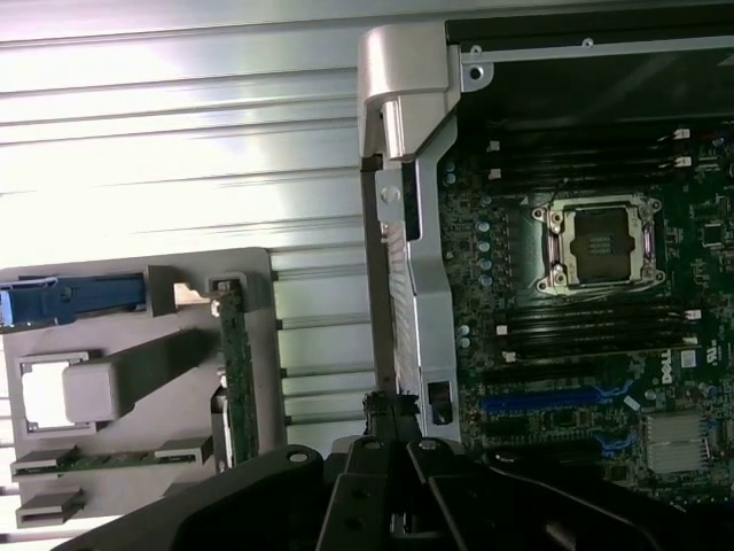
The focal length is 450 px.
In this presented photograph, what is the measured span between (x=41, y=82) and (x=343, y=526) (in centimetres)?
43.5

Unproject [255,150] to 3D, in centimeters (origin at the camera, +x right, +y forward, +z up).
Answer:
(-8.9, 36.2, 10.5)

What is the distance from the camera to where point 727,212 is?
350 millimetres

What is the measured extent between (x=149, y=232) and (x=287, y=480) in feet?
1.065

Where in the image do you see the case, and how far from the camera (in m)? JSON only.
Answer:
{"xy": [419, 286], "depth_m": 0.203}

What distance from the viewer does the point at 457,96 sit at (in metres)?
0.199

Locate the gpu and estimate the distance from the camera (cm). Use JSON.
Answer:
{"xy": [237, 367], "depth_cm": 30.5}

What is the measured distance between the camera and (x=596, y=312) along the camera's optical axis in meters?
0.349

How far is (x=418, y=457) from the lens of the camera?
108 millimetres

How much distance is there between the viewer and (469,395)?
0.352m

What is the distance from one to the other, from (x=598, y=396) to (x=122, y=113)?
44.0cm

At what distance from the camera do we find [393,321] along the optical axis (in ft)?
1.088

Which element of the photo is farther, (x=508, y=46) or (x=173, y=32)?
(x=173, y=32)

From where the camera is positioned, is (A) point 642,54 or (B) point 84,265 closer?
(A) point 642,54

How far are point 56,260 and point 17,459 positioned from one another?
0.158 metres

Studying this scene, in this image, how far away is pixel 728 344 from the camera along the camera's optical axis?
35.3 cm

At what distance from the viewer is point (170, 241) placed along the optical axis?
1.198ft

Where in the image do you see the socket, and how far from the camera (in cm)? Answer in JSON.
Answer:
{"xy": [598, 243], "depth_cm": 34.7}

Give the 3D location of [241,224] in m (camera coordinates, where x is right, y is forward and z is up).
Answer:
(-0.100, 0.364, 0.046)

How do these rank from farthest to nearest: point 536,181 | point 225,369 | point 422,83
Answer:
point 536,181
point 225,369
point 422,83
